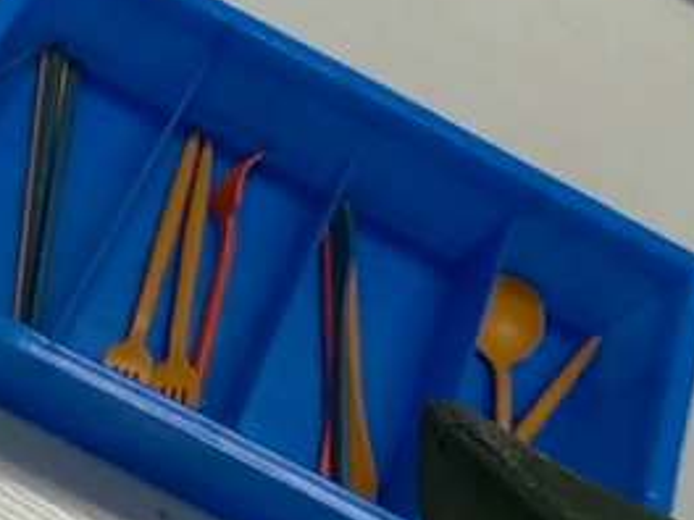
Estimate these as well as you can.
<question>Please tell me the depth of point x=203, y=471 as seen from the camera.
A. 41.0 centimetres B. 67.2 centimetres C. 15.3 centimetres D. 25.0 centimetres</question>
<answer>A.</answer>
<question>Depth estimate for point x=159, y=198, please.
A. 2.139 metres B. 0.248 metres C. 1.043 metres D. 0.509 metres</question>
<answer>D.</answer>
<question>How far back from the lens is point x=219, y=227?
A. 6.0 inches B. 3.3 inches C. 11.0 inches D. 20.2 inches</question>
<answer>D.</answer>
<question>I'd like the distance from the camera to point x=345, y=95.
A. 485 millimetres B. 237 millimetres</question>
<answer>A.</answer>
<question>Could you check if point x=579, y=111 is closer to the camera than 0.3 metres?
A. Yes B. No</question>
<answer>B.</answer>
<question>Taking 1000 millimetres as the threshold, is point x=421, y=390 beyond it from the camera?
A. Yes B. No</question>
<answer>B.</answer>
